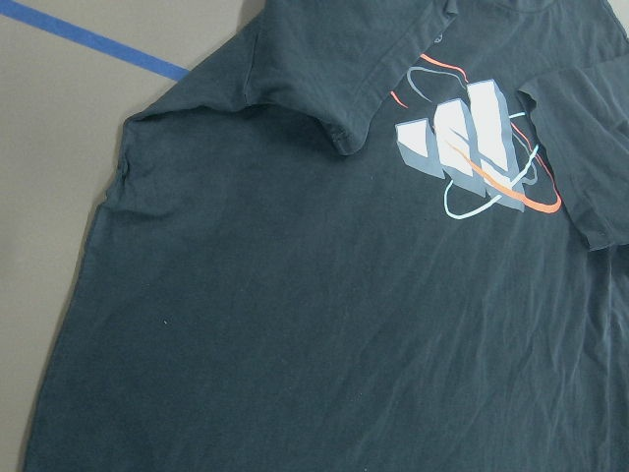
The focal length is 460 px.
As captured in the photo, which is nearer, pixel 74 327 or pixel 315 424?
pixel 74 327

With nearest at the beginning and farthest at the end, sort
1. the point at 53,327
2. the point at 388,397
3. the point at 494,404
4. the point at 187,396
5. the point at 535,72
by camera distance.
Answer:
the point at 53,327
the point at 187,396
the point at 388,397
the point at 494,404
the point at 535,72

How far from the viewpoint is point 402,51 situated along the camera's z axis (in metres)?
0.377

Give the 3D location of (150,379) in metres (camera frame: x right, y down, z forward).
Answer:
(-0.099, 0.085, 0.276)

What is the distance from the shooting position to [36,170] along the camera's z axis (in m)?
0.260

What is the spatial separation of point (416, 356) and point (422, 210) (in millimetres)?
118

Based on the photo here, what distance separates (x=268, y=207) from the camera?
1.039 ft

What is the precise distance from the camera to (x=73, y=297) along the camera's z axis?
26.2 cm

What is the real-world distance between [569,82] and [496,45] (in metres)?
0.102

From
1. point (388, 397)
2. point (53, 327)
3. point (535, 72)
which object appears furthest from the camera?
point (535, 72)

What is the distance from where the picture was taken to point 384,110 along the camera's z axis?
368 millimetres

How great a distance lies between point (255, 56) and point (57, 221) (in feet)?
0.535

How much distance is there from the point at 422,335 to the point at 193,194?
210 millimetres

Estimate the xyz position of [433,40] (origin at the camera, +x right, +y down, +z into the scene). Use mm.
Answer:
(103, -171, 396)

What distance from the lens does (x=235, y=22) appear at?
1.059ft

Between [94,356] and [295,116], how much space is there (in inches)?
8.07

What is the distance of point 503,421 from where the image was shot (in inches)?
15.97

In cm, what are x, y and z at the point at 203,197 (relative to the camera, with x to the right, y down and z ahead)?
(-7.2, -2.7, 29.7)

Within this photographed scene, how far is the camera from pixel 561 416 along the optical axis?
44.2cm

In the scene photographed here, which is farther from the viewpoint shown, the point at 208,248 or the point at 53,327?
the point at 208,248

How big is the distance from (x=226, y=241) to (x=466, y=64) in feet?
0.904

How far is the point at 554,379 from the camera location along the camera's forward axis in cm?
44.0

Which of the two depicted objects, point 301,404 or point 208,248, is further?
point 301,404
